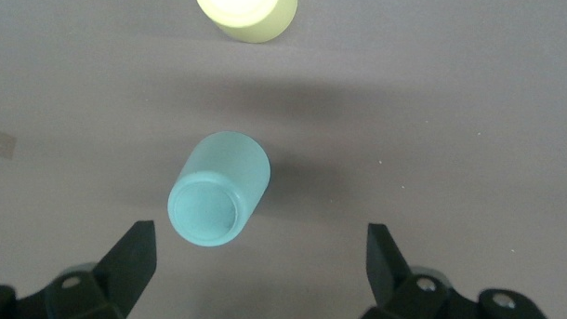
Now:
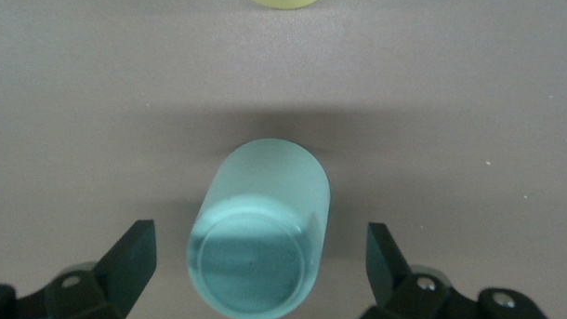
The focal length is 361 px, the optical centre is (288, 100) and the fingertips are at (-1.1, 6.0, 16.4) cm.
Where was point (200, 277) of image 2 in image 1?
[175, 218]
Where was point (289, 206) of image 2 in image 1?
[234, 182]
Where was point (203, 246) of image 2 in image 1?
[178, 198]
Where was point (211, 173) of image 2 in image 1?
[190, 149]
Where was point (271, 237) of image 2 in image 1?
[221, 199]
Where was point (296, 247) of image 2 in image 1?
[234, 206]
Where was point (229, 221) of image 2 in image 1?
[196, 185]
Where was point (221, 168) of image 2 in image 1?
[196, 148]
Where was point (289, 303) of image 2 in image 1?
[226, 236]
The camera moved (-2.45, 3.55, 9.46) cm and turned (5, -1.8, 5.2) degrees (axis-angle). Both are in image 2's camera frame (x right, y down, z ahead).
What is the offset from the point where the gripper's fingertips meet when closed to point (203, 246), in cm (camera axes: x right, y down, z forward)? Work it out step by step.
Same point in image 1: (178, 198)
Lens distortion: small
With the camera's turn undone = (178, 198) rotated by (-5, 1.8, -5.2) degrees = (198, 241)
Shift in x = 198 − 203 = -5 px, too small to triangulate
Depth ≈ 14.8 cm
Right of the camera = (x − centre x) × depth / focal length = (203 − 288) × 14.8 / 361 = -3.5 cm
Down from the camera = (y − centre y) × depth / focal length = (246 − 100) × 14.8 / 361 = 6.0 cm
From the fingertips = (right, down, depth) − fingertips = (-3.5, 6.0, 14.8) − (-1.1, 6.0, 16.4) = (-2.4, 0.0, -1.6) cm
Between the fingers? maybe
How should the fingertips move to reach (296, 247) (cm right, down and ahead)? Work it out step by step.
Same point in image 1: (234, 206)
Lens distortion: small
With the camera's turn undone = (234, 206) rotated by (-5, 1.8, -5.2) degrees = (256, 245)
Shift in x = 256 − 296 = -40 px
Pixels from centre = 256 − 288 = -32 px
Depth = (focal length × move right − pixels from centre × move ahead) / shift = (361 × (-2.45) − (-32) × 9.46) / (-40) = (-884.45 − (-302.72)) / (-40) = -581.73 / (-40) = 14.5 cm
Right of the camera = (x − centre x) × depth / focal length = (296 − 288) × 14.5 / 361 = 0.3 cm
Down from the camera = (y − centre y) × depth / focal length = (247 − 100) × 14.5 / 361 = 5.9 cm
From the fingertips = (right, down, depth) − fingertips = (0.3, 5.9, 14.5) − (-1.1, 6.0, 16.4) = (1.4, -0.1, -1.9) cm
Between the fingers? yes
